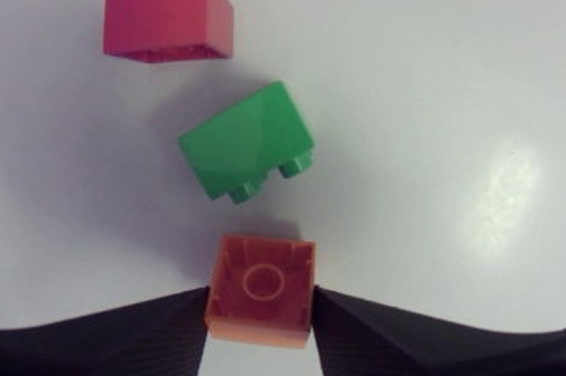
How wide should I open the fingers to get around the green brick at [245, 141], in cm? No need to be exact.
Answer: Around 2 cm across.
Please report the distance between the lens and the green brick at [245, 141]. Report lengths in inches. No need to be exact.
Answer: It's about 4 in away.
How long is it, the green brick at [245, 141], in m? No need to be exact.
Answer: I make the green brick at [245, 141] about 0.03 m.
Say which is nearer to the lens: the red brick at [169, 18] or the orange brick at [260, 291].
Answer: The red brick is nearer the lens.
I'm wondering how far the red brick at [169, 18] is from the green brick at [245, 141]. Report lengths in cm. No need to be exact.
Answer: Around 4 cm.
